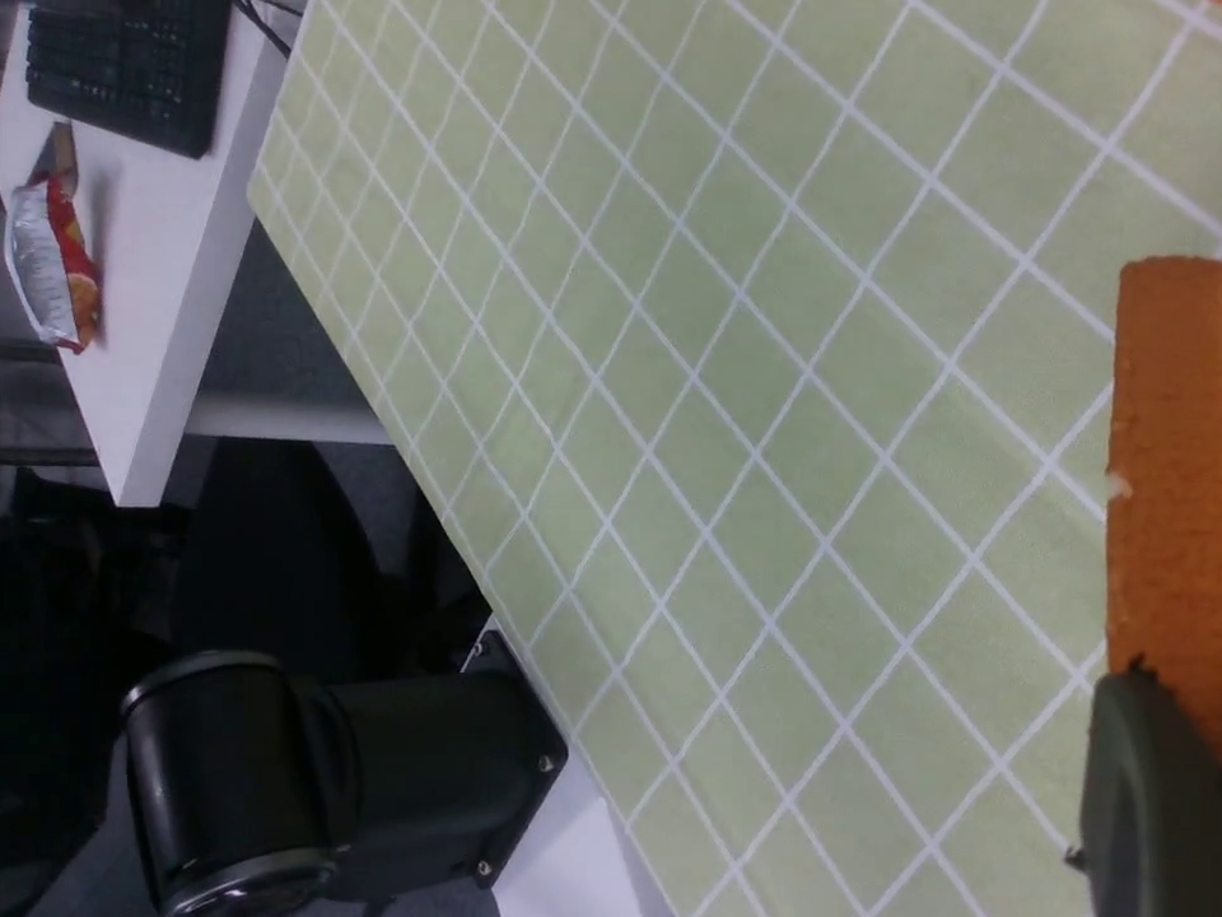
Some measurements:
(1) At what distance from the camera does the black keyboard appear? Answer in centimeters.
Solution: About 94.3 centimetres.
